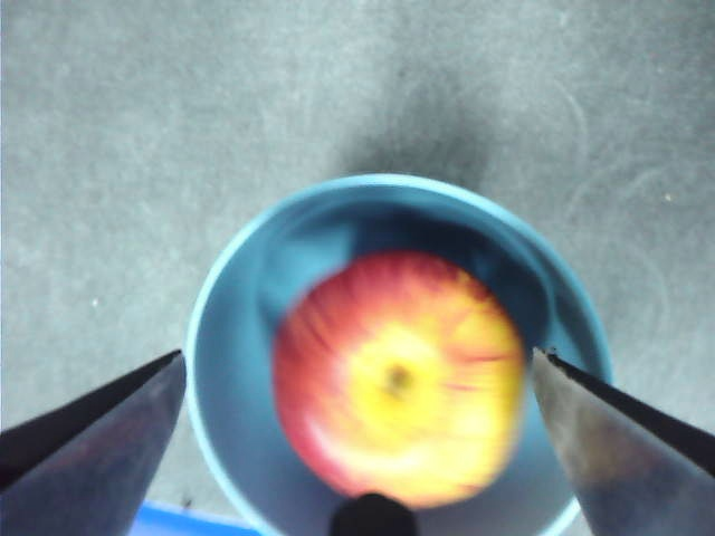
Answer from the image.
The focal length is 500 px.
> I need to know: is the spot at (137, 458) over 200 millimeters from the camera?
no
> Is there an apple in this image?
yes
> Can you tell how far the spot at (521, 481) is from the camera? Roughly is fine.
148 millimeters
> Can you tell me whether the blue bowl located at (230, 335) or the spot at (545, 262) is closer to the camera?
the spot at (545, 262)
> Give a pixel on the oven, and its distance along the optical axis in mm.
There isn't an oven in this view.
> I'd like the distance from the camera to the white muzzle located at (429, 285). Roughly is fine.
This image doesn't seem to have a white muzzle in it.
